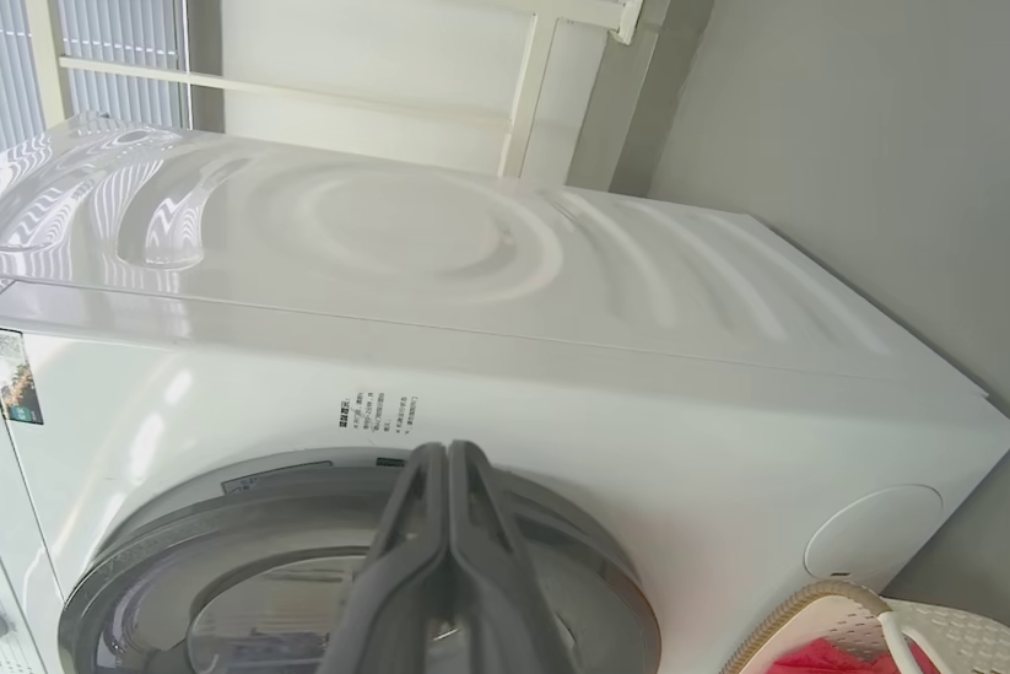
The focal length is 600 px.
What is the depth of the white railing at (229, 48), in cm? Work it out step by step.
Actual size ≈ 94.6 cm
Opposite edges: (33, 48), (550, 48)
Size in pixels = 550 − 33 = 517 px
Depth = focal length × actual size ÷ size in pixels = 600 × 94.6 ÷ 517 = 109.8 cm
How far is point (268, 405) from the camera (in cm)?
38.7
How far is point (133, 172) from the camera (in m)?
0.555
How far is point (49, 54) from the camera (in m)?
1.068
